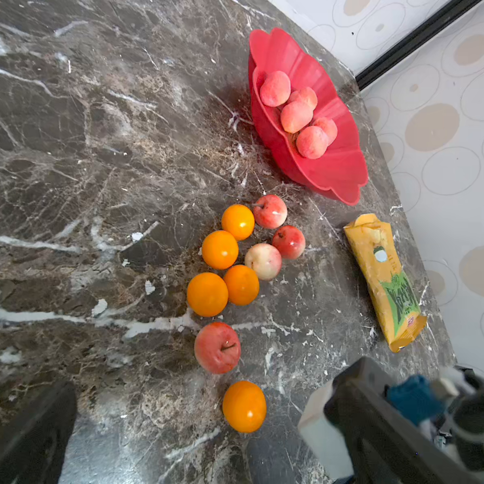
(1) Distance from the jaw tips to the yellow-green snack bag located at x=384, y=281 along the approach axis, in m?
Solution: 0.277 meters
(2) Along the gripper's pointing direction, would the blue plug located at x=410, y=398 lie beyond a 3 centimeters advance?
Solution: no
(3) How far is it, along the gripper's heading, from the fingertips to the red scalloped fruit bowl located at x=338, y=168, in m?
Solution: 0.370 meters
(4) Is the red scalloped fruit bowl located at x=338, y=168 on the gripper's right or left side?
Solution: right
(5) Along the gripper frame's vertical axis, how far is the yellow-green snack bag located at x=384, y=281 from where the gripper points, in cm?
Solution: down by 14.7 centimeters
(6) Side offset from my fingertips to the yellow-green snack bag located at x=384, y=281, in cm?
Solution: right by 26.9 centimeters
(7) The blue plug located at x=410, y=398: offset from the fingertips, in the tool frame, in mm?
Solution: right by 90 millimeters, down by 23 millimeters and forward by 15 millimeters
